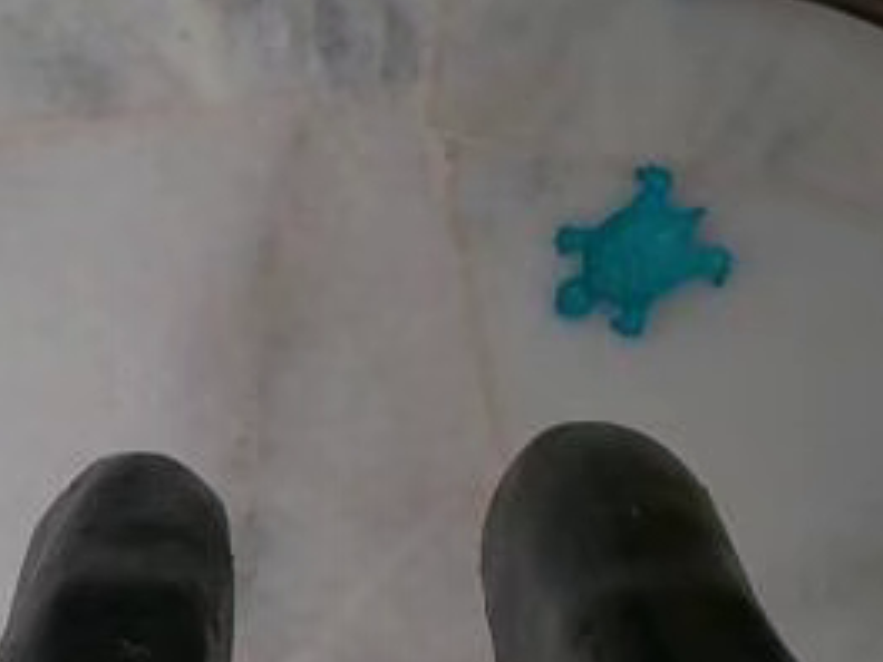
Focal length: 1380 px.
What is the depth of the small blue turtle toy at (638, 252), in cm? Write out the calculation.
True span: about 9.0 cm
Edge pixels: (557, 303), (705, 212)
Apparent span = sqrt((705 - 557)^2 + (303 - 212)^2) = 174 px
Depth = focal length * true span / apparent span = 1380 * 9.0 / 174 = 71.4 cm
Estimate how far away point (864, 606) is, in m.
0.693
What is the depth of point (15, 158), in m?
0.694
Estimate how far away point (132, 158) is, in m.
0.697
